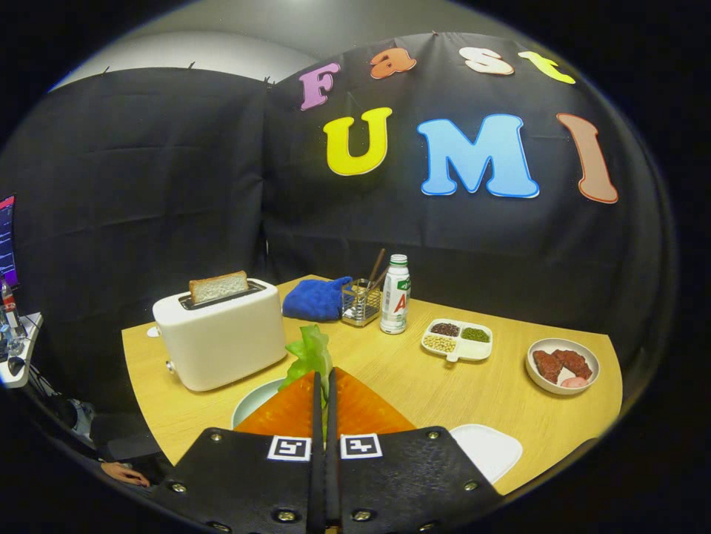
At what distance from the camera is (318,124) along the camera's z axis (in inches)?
34.40

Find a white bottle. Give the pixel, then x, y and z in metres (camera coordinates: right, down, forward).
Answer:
(395, 294), at (0.089, 0.070, 0.535)

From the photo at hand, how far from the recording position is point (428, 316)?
2.164 ft

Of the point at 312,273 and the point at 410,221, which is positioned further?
the point at 312,273

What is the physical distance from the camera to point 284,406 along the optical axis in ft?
0.292

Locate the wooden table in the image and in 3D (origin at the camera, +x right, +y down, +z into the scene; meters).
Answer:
(403, 371), at (0.095, 0.220, 0.409)

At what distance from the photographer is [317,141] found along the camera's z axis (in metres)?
0.893

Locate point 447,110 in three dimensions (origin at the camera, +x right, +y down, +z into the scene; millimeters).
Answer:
(314, -563, 569)

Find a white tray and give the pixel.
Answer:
[490,449]

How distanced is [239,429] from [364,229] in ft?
2.692

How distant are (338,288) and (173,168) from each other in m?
0.932

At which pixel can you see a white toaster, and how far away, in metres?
(220, 337), 0.308 metres

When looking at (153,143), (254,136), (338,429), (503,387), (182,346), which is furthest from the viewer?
(254,136)

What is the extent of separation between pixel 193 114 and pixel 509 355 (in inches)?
60.78

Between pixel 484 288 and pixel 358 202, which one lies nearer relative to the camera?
pixel 484 288

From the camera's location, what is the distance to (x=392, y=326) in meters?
0.554

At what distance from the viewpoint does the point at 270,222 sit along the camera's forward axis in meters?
1.164

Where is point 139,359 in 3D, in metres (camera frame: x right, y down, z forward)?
(-0.464, 0.231, 0.332)

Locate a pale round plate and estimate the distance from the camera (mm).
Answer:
(252,402), 274 mm

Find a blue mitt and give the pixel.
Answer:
(315, 298)

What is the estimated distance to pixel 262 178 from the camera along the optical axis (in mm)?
1142

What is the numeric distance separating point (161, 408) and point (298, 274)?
91.3 cm

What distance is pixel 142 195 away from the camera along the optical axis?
0.671 m
